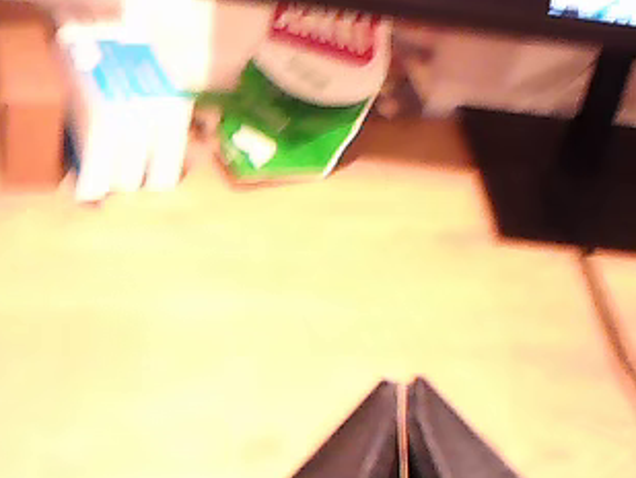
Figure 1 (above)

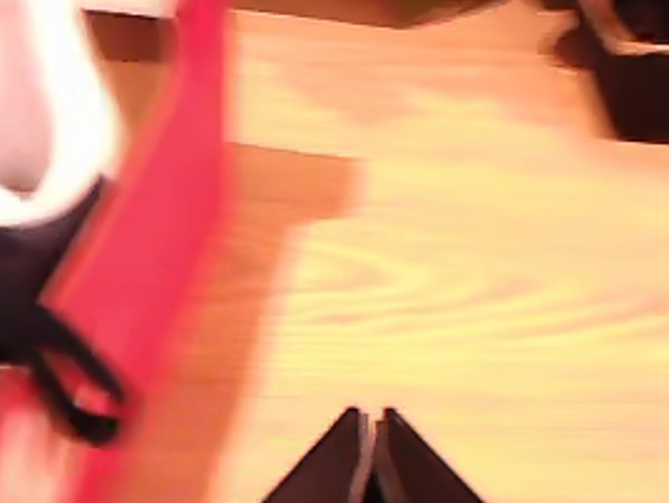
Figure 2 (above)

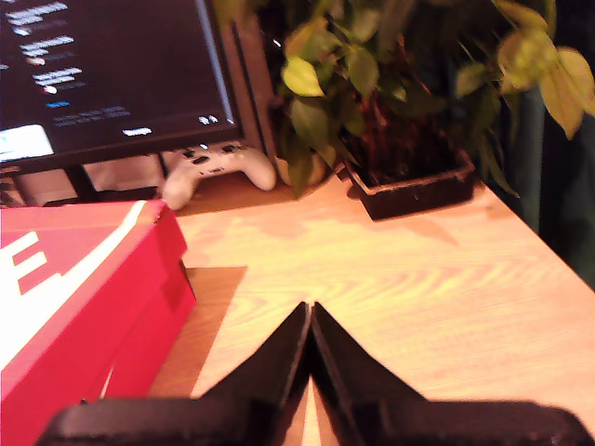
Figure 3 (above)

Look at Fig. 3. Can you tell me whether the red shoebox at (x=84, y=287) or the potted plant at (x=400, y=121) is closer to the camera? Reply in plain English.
Comparing the red shoebox at (x=84, y=287) with the potted plant at (x=400, y=121), the nearer to the camera is the red shoebox.
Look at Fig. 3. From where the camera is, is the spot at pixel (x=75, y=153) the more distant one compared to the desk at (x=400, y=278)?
Yes.
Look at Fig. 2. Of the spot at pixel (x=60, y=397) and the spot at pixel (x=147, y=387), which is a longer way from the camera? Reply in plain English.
Out of the spot at pixel (x=60, y=397) and the spot at pixel (x=147, y=387), the one further from the camera is the spot at pixel (x=147, y=387).
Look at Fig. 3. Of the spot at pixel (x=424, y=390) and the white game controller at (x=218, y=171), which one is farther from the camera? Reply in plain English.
Seen from the camera, of the white game controller at (x=218, y=171) and the spot at pixel (x=424, y=390) the further one is the white game controller at (x=218, y=171).
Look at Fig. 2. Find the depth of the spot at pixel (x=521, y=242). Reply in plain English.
Along the camera's viewing axis, the spot at pixel (x=521, y=242) is 380 millimeters out.
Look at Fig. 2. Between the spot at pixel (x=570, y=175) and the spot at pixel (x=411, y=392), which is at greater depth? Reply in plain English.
Between the spot at pixel (x=411, y=392) and the spot at pixel (x=570, y=175), the one that lies farther from the camera is the spot at pixel (x=570, y=175).
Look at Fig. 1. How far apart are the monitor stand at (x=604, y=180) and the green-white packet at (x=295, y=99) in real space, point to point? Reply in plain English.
The monitor stand at (x=604, y=180) and the green-white packet at (x=295, y=99) are 208 millimeters apart.
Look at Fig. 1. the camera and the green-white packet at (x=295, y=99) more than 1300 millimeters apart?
No.
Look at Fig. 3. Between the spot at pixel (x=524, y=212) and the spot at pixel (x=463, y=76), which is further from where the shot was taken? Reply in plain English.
Of the spot at pixel (x=463, y=76) and the spot at pixel (x=524, y=212), the camera is farther from the spot at pixel (x=524, y=212).
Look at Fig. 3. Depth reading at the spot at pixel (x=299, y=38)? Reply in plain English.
The estimated depth of the spot at pixel (x=299, y=38) from the camera is 411 millimeters.
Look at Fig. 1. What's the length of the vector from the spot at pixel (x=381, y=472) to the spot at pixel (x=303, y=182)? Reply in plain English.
Measured in 3D, the distance from the spot at pixel (x=381, y=472) to the spot at pixel (x=303, y=182) is 456 millimeters.
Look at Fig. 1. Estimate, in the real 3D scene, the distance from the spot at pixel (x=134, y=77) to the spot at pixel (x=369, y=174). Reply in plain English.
The straight-line distance between the spot at pixel (x=134, y=77) and the spot at pixel (x=369, y=174) is 152 millimeters.
